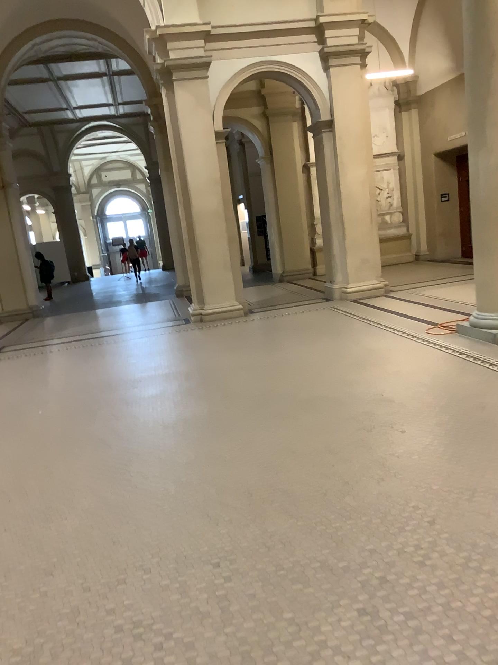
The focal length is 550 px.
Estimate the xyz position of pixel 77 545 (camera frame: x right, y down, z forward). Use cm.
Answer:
(-88, 114, 286)

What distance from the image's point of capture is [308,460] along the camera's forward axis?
3531mm

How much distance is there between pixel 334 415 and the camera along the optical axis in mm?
4250

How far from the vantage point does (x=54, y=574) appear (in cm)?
265

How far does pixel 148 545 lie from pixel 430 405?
2450 millimetres

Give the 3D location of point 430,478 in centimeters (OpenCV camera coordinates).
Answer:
(103, 86, 311)

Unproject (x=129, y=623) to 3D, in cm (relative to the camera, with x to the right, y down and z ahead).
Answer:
(-48, 120, 223)

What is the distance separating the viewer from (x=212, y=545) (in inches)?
106

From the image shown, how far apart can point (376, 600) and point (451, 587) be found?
31cm

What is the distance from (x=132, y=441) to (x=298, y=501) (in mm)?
1647

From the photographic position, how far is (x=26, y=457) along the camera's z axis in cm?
414

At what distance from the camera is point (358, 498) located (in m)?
2.98

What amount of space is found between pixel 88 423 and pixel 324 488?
2.37 meters

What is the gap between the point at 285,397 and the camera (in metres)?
4.80

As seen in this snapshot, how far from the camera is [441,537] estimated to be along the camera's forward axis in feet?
8.40

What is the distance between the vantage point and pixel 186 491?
3.30 meters

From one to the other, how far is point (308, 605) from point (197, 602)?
0.47 metres
